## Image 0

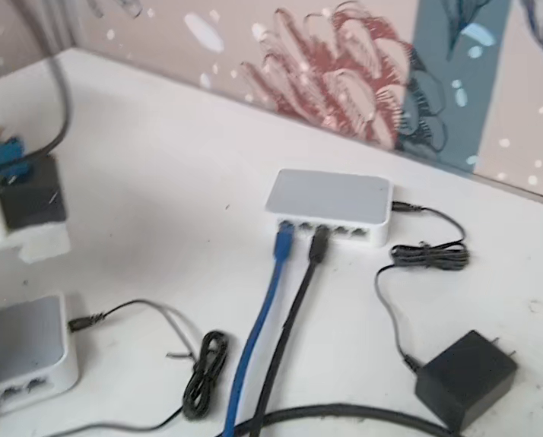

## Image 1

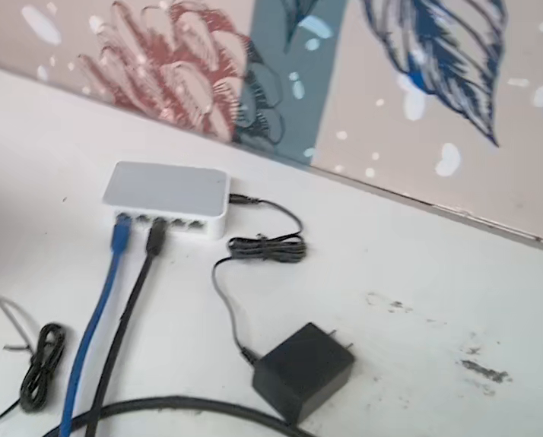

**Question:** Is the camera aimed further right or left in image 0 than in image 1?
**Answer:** left

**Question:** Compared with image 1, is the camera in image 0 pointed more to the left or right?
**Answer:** left

